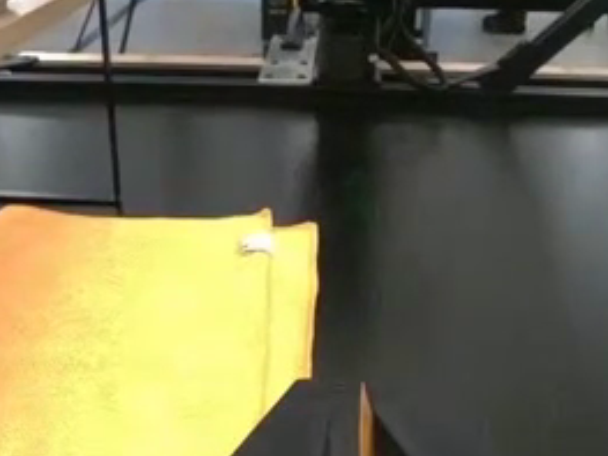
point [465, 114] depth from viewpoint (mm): 693
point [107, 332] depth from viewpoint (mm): 363
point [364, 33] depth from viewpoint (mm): 730
